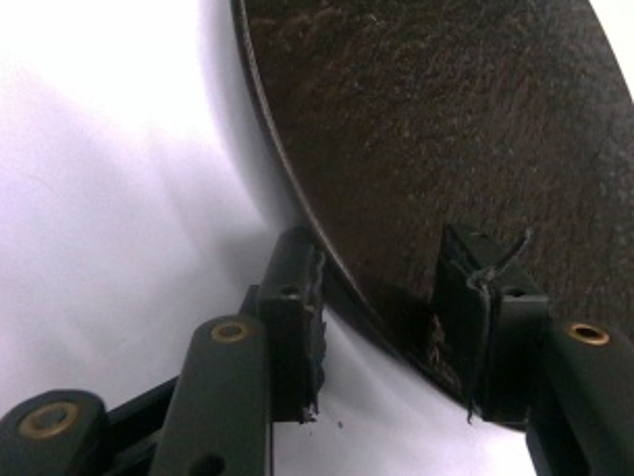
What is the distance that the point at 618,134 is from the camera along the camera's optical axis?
0.652ft

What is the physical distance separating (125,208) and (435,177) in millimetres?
84

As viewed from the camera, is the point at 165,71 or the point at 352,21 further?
the point at 352,21

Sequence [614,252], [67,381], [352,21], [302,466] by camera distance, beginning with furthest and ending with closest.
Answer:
[614,252], [352,21], [302,466], [67,381]

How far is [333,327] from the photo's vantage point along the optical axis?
0.372 ft

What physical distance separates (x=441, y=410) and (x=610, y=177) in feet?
0.433

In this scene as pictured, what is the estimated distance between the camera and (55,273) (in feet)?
0.277

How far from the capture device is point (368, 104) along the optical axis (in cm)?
12.4

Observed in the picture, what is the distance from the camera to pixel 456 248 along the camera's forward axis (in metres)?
0.089

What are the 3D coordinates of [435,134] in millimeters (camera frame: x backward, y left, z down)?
(-138, -37, -32)

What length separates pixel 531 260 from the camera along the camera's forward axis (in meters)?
0.147

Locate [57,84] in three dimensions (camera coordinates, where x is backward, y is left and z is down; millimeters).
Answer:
(-92, 52, -31)

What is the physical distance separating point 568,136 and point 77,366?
0.622ft

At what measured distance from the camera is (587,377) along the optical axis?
0.183ft

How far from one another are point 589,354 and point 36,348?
0.089 m

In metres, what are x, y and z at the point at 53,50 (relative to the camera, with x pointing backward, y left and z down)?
(-0.093, 0.053, -0.038)

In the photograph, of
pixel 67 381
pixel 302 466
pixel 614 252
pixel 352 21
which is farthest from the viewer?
pixel 614 252

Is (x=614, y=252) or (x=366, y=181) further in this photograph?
(x=614, y=252)

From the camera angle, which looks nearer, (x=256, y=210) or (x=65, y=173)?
(x=65, y=173)

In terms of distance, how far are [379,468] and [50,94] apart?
11.3 centimetres

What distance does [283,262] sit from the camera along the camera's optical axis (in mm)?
80

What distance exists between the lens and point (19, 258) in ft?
0.269
